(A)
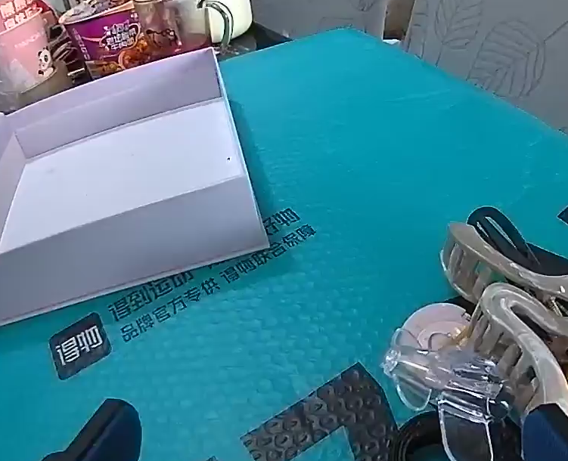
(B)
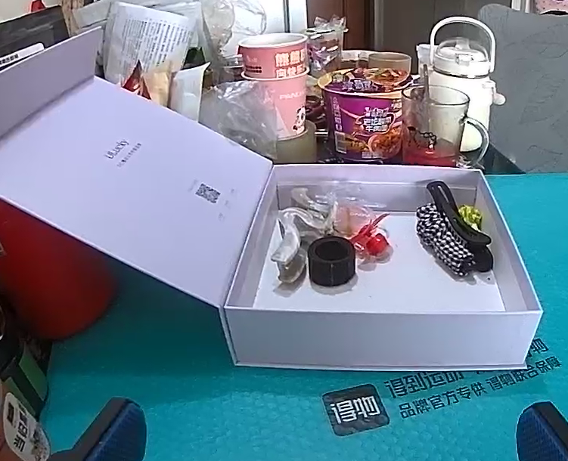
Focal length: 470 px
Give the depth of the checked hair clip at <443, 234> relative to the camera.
The depth of the checked hair clip at <443, 234> is 41.2 centimetres.
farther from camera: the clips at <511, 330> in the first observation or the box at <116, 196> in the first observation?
Measured from the camera, the farther of the clips at <511, 330> in the first observation and the box at <116, 196> in the first observation is the box.
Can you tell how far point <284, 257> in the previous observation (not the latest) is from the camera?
Relative to the camera, point <284, 257> in the previous observation (not the latest) sits at a depth of 28.5 centimetres.
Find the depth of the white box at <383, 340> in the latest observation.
The depth at the white box at <383, 340> in the latest observation is 30.5 centimetres.
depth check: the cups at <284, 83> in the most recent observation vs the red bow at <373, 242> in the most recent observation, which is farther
As for the cups at <284, 83> in the most recent observation and the red bow at <373, 242> in the most recent observation, the farther away is the cups.
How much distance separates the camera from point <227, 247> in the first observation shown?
The estimated depth of point <227, 247> in the first observation shown from the camera is 28.6 centimetres.
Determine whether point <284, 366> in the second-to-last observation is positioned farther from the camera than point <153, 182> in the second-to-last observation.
no
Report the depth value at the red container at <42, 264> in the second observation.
The depth at the red container at <42, 264> in the second observation is 33.9 centimetres.
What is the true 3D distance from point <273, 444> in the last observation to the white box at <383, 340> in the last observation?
Going straight from point <273, 444> in the last observation to the white box at <383, 340> in the last observation covers 10.3 centimetres.
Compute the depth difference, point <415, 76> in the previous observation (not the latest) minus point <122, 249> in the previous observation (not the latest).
The offset in depth of point <415, 76> in the previous observation (not the latest) relative to point <122, 249> in the previous observation (not the latest) is 15.7 centimetres.
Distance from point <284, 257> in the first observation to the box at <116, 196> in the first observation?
The box at <116, 196> in the first observation and point <284, 257> in the first observation sit about 15.8 centimetres from each other.
